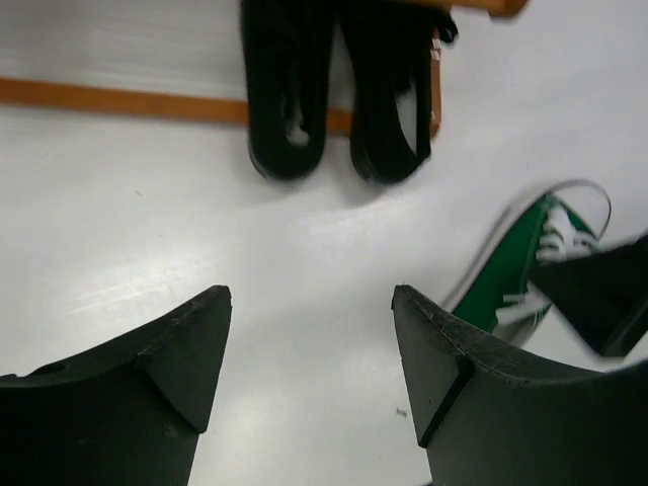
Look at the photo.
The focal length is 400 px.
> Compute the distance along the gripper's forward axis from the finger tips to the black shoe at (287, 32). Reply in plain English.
23.9 centimetres or so.
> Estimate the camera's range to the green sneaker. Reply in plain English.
It's about 37.6 centimetres away.
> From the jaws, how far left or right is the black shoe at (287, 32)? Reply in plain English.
Just about 2.4 centimetres left.
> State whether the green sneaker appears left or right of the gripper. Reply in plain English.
Right, no doubt.
